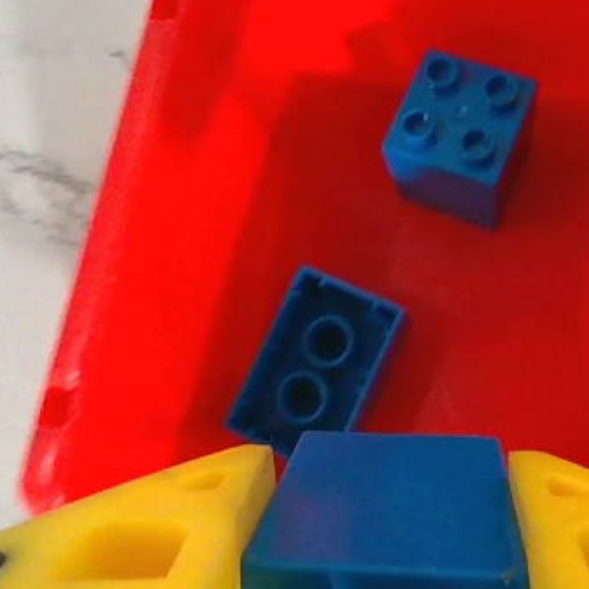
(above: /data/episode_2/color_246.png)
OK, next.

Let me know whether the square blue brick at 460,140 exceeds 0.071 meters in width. no
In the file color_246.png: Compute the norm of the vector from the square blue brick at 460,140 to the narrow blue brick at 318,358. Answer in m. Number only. 0.068
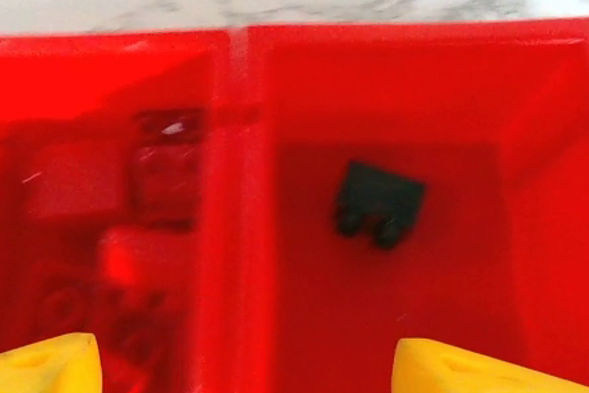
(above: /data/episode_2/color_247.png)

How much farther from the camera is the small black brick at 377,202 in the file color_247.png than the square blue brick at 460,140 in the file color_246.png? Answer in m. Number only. 0.026
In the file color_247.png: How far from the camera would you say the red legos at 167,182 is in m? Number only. 0.208
